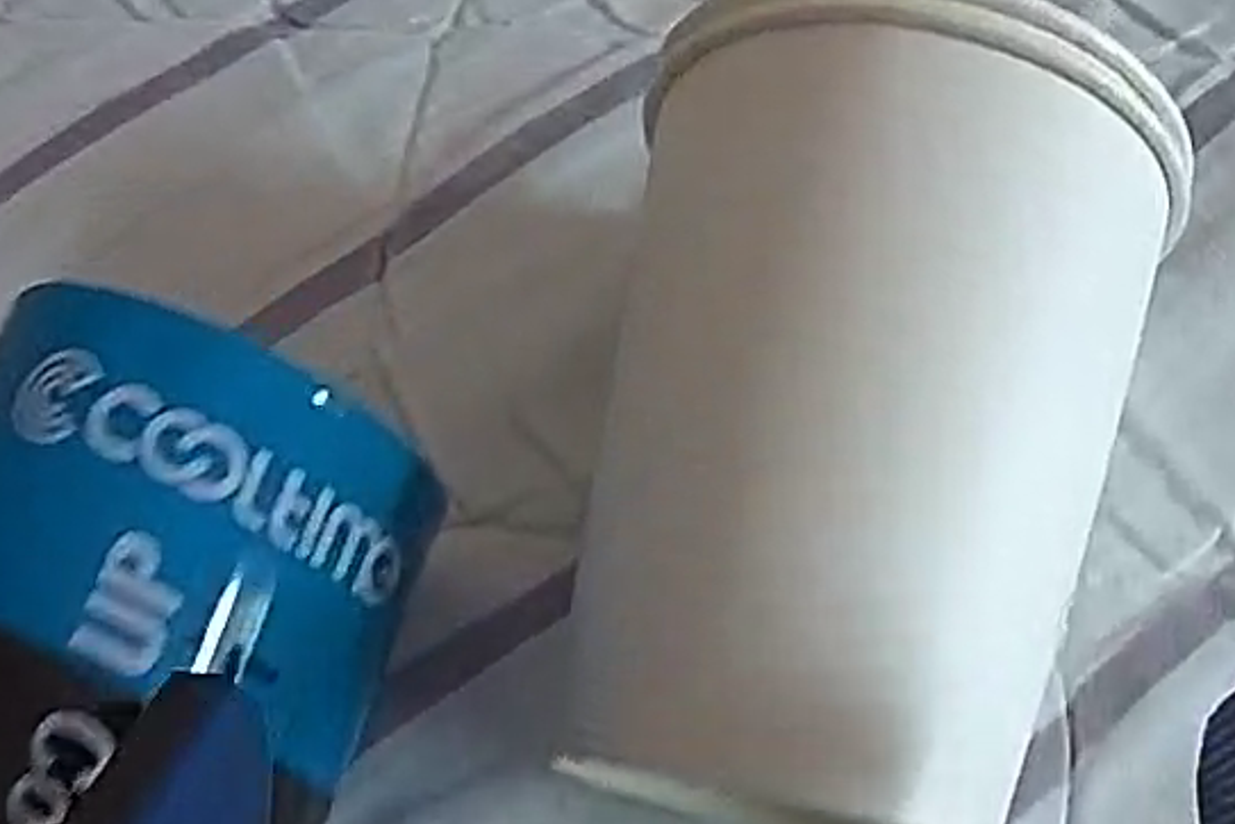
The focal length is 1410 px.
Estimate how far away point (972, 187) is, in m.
0.151
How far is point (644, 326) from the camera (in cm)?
16.2
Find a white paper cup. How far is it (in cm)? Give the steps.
Location: (910, 215)
Edge pixels: (617, 352), (1110, 448)
Apparent size = √((1110 − 617)² + (448 − 352)²) = 502 px
Real size ≈ 5.7 cm
Depth = focal length × real size ÷ apparent size = 1410 × 5.7 ÷ 502 = 16.0 cm
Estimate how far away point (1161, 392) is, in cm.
20.4
